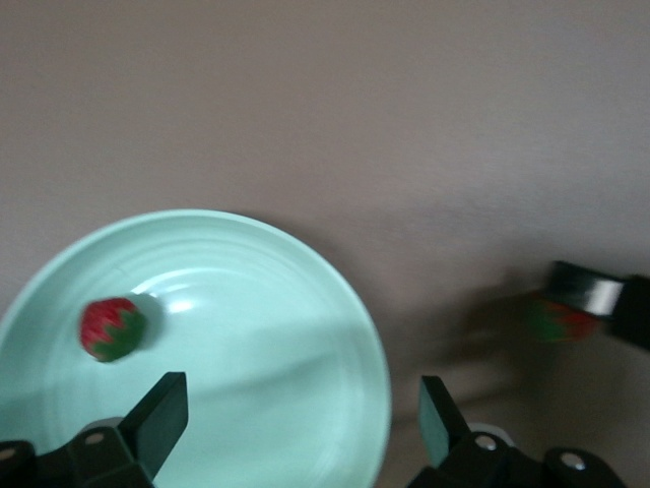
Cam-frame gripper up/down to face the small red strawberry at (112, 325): up
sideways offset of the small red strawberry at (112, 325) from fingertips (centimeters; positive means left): 9.3
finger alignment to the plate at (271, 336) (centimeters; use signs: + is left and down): [2.1, -0.9]
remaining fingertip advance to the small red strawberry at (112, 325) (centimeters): 2.5
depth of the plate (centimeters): 22.0
